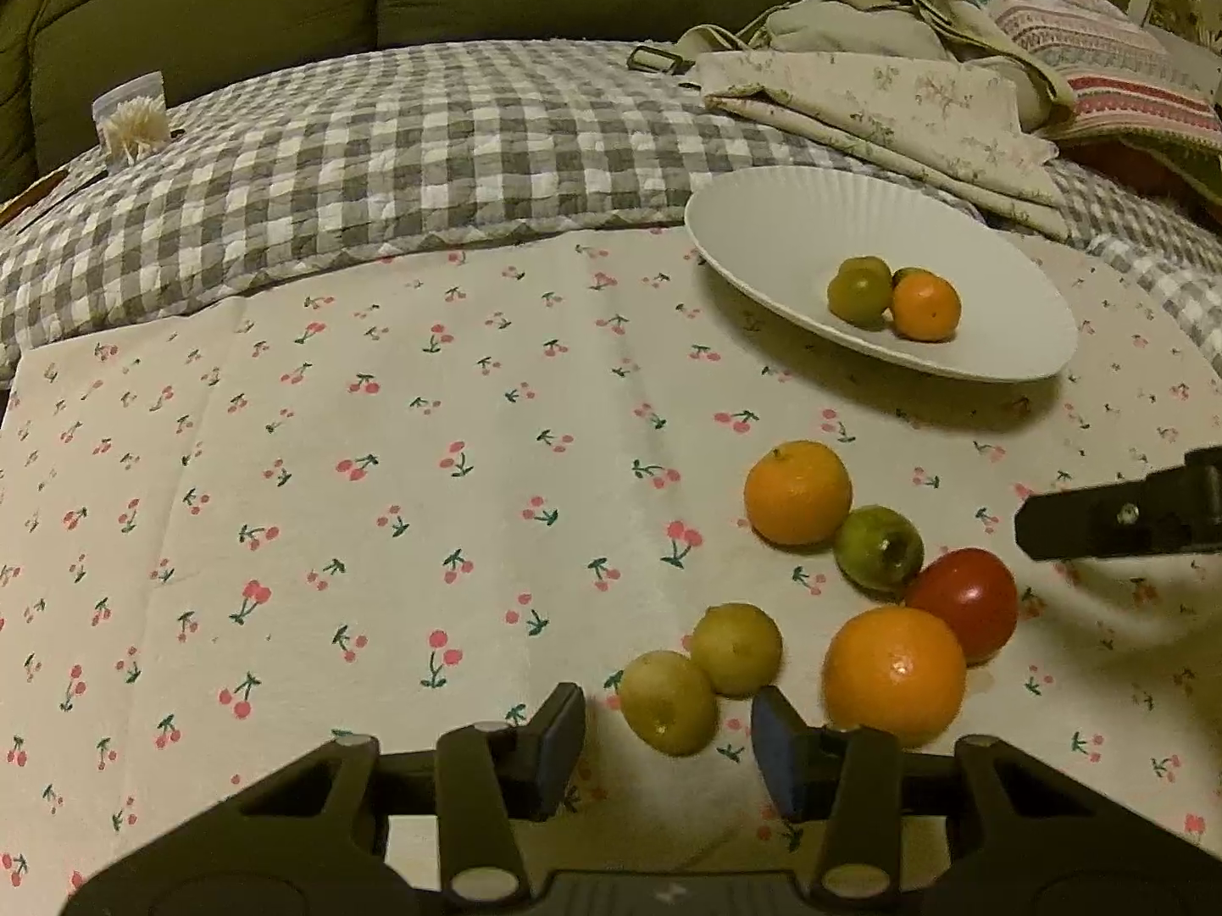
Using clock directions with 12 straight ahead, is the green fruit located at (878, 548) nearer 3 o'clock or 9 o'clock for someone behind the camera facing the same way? 3 o'clock
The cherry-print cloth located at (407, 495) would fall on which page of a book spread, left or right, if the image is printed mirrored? right
